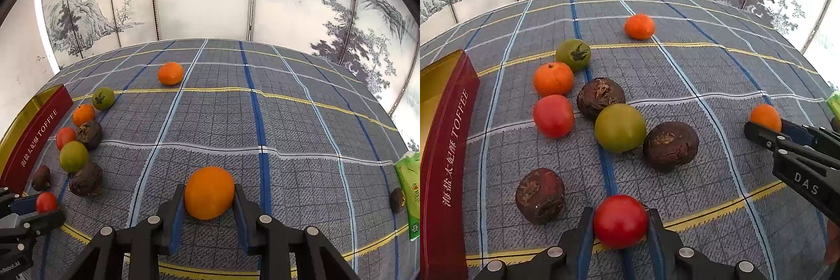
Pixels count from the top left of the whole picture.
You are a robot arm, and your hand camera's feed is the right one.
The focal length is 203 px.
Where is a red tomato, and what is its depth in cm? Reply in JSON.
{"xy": [620, 221], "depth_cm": 10.3}
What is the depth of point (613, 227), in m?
0.10
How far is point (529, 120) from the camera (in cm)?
16.4
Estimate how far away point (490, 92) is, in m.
0.18
